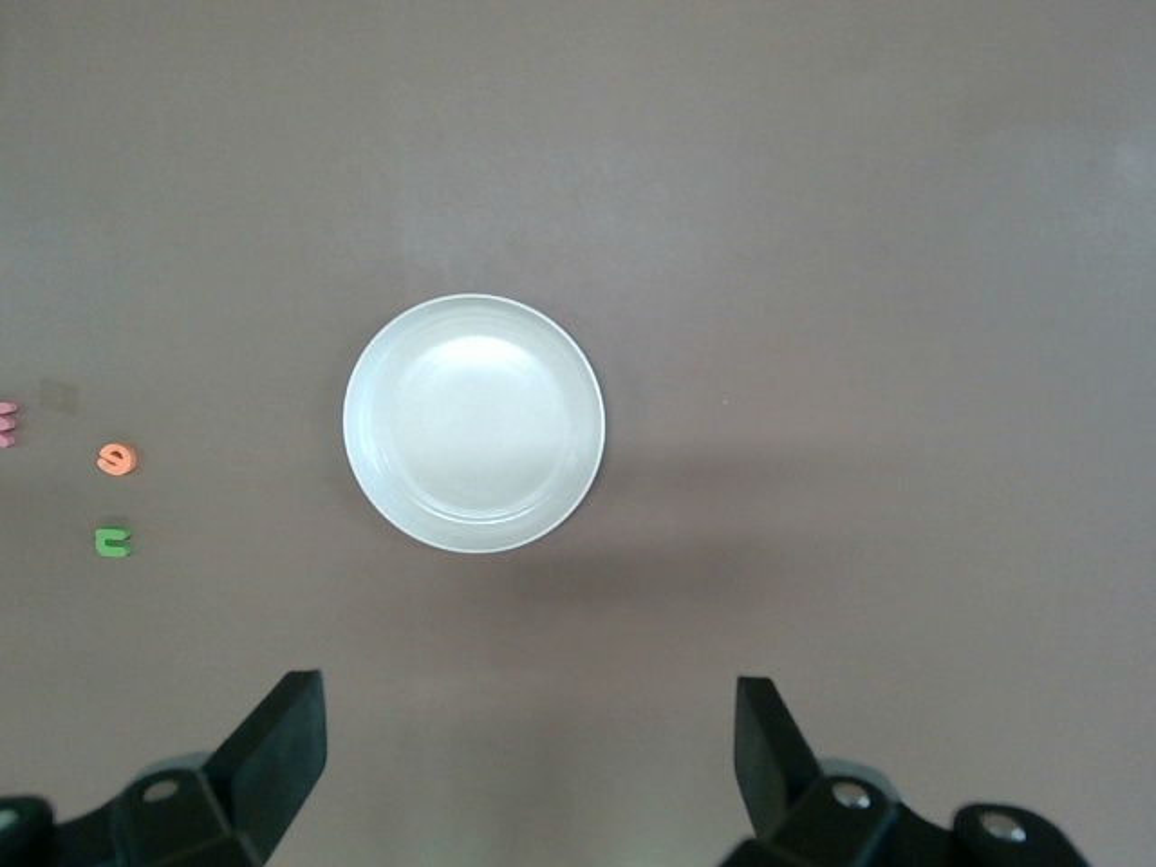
can see the beige plate - Yes
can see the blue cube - No
